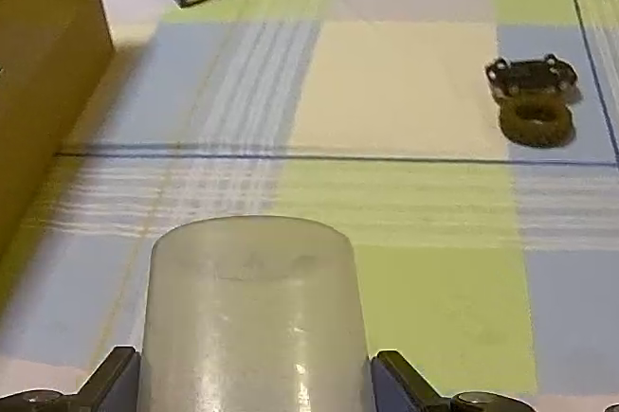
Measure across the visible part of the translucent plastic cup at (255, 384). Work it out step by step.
True span: about 4.4 cm
Endpoints: (140, 384), (369, 384)
Span in pixels = 369 - 140 = 229 px
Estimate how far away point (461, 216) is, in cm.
41.0
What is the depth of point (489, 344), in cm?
34.2
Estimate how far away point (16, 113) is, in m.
0.437
